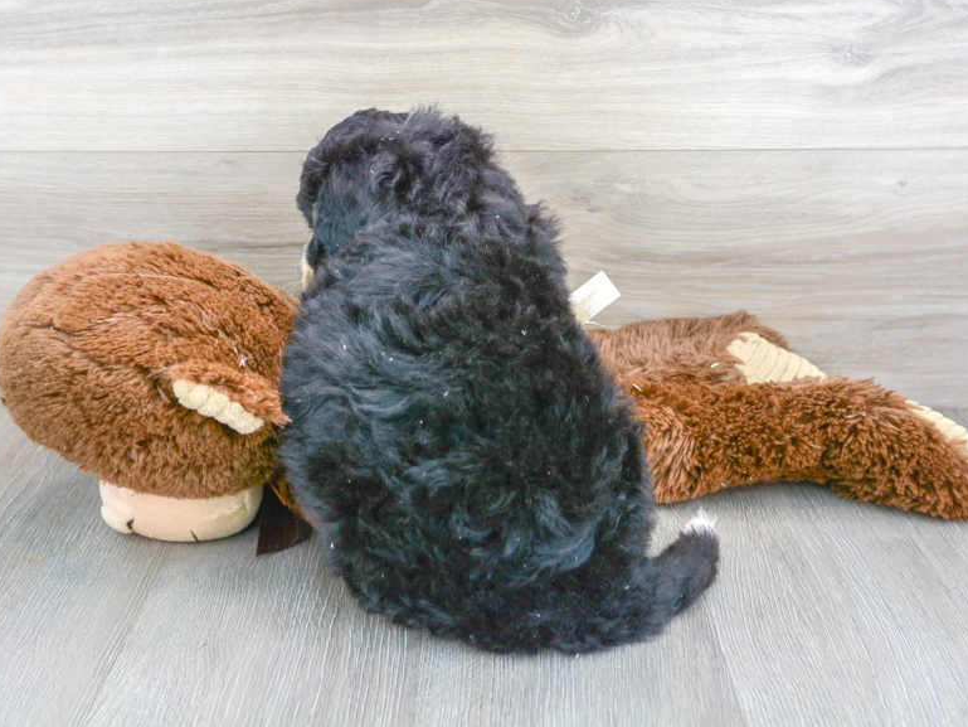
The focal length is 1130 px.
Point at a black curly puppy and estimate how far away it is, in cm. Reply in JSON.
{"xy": [465, 406], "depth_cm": 52.7}
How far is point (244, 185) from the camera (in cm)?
74.1
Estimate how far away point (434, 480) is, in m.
0.522
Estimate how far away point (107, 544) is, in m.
0.623
